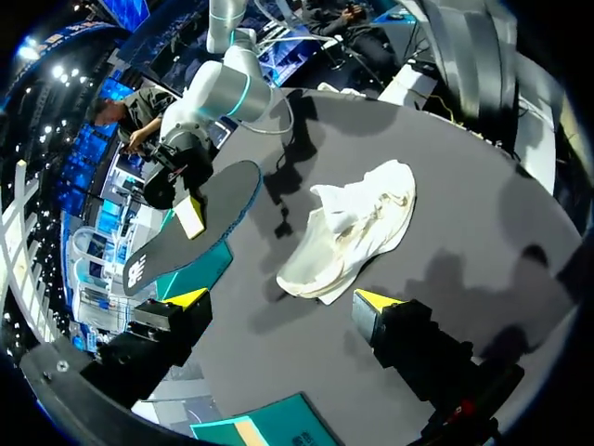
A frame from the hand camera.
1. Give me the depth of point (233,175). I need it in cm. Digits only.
19.8
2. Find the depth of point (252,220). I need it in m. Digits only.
0.558
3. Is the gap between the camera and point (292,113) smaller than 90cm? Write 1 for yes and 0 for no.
1
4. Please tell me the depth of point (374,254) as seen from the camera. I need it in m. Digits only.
0.307
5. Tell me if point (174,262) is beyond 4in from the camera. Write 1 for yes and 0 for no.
1
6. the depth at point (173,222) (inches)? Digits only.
8.3
